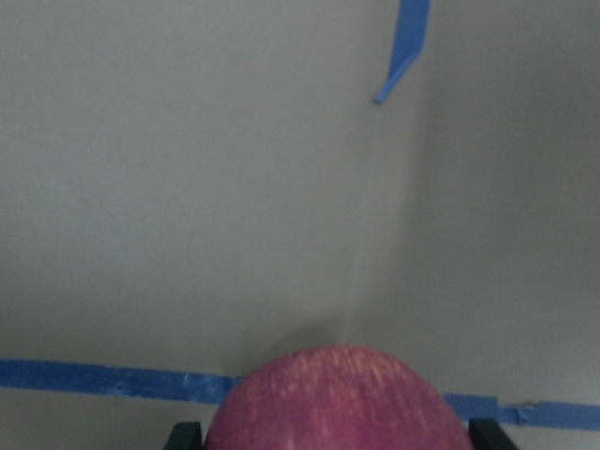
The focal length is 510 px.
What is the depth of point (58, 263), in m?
0.159
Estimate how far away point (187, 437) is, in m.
0.139
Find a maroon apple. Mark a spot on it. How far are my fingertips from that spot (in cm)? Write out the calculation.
Where the fingertips would meet: pixel (332, 438), depth ≈ 16.0 cm
Maroon apple: pixel (332, 431), depth ≈ 11.8 cm
Forward = object depth - fingertip depth = 11.8 - 16.0 = -4.2 cm
Right of the fingertips ≈ -0.3 cm
Down from the fingertips ≈ -1.7 cm
Total distance = sqrt(forward^2 + right^2 + down^2) = sqrt((-4.2)^2 + (-0.3)^2 + (-1.7)^2) = 4.5 cm
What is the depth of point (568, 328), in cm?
18.3
